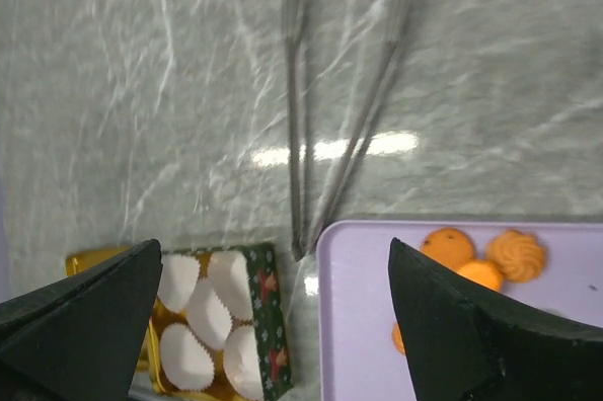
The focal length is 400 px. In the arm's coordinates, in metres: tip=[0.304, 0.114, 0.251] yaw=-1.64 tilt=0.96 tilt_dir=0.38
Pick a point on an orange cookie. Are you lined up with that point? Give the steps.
Orange cookie: pixel (516, 252)
Spot straight below the gripper: (428, 210)
Offset right in the picture ≈ 0.069 m
Offset up in the picture ≈ -0.030 m
Picture right, in the arm's axes = (cos(yaw), sin(yaw)) = (cos(-1.64), sin(-1.64)) = (-0.069, -0.998)
Picture up, in the arm's axes = (-sin(yaw), cos(yaw)) = (0.998, -0.069)
Move = offset right × picture right + offset up × picture up = 0.069 × (-0.069, -0.998) + (-0.030) × (0.998, -0.069) = (-0.035, -0.067) m
New position = tip + move = (0.304, 0.114) + (-0.035, -0.067) = (0.269, 0.047) m
Distance to move = √((-0.035)² + (-0.067)²) = 0.076 m
Lined up (within 0.02 m)? 0.076 ≥ 0.02, so no
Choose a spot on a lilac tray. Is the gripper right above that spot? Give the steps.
Lilac tray: pixel (367, 392)
Spot straight below the gripper: (428, 210)
Offset right in the picture ≈ -0.055 m
Offset up in the picture ≈ -0.183 m
Picture right, in the arm's axes = (cos(yaw), sin(yaw)) = (cos(-1.64), sin(-1.64)) = (-0.069, -0.998)
Picture up, in the arm's axes = (-sin(yaw), cos(yaw)) = (0.998, -0.069)
Move = offset right × picture right + offset up × picture up = -0.055 × (-0.069, -0.998) + (-0.183) × (0.998, -0.069) = (-0.179, 0.068) m
New position = tip + move = (0.304, 0.114) + (-0.179, 0.068) = (0.125, 0.182) m
Distance to move = √((-0.179)² + 0.068²) = 0.191 m
Lined up (within 0.02 m)? 0.191 ≥ 0.02, so no
